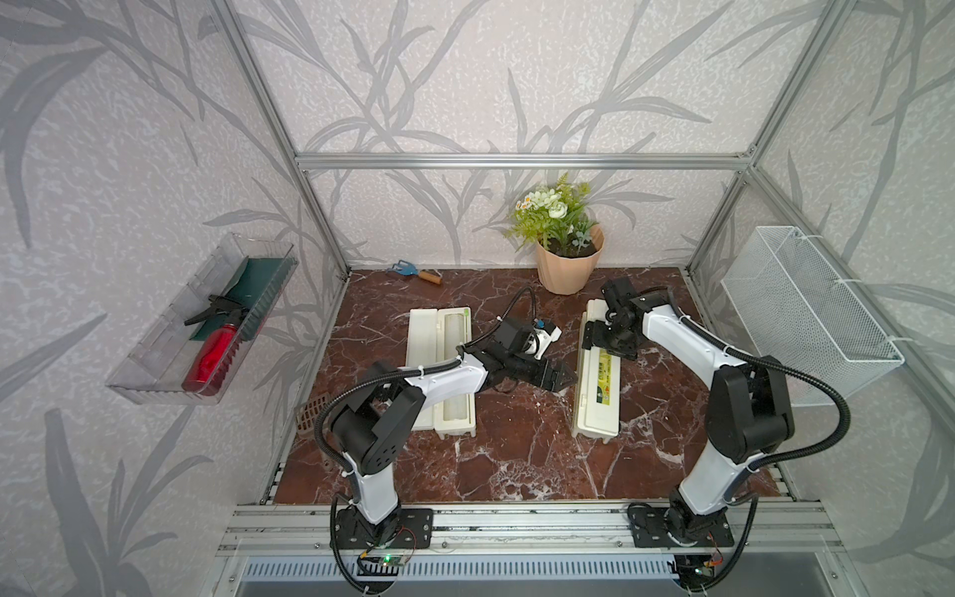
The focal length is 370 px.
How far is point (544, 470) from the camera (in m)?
0.826
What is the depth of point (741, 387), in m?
0.477
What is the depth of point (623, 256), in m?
1.252
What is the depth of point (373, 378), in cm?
47.5
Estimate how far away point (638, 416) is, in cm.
90.9
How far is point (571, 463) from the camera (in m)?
0.837
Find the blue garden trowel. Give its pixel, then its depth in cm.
(401, 267), 124.4 cm
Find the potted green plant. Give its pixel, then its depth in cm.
(554, 217), 94.1 cm
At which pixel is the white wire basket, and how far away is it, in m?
(814, 335), 0.645 m
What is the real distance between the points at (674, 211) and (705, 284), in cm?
28.6
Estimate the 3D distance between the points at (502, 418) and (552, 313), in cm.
35.8
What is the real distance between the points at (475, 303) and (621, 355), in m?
0.484
